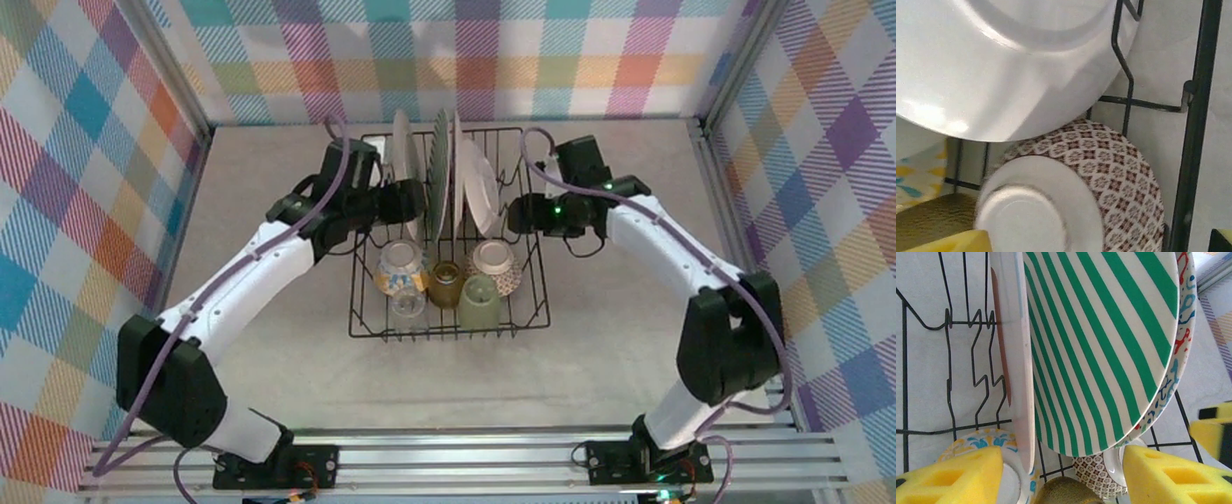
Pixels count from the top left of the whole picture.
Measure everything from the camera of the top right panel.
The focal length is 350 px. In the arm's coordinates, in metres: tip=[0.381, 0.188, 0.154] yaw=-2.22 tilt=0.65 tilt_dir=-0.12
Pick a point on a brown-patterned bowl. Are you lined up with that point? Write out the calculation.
Brown-patterned bowl: pixel (1116, 196)
Spot straight below the gripper: (1175, 189)
Gap right in the picture ≈ -0.019 m
Gap up in the picture ≈ 0.003 m
Picture right, in the arm's axes = (cos(yaw), sin(yaw)) = (cos(-2.22), sin(-2.22)) = (-0.605, -0.797)
Picture up, in the arm's axes = (-sin(yaw), cos(yaw)) = (0.797, -0.605)
Move = gap right × picture right + gap up × picture up = -0.019 × (-0.605, -0.797) + 0.003 × (0.797, -0.605) = (0.014, 0.013) m
Goal = tip + move = (0.381, 0.188) + (0.014, 0.013) = (0.395, 0.201) m
Distance to move = √(0.014² + 0.013²) = 0.019 m
Lined up (within 0.02 m)? 0.019 < 0.02, so yes
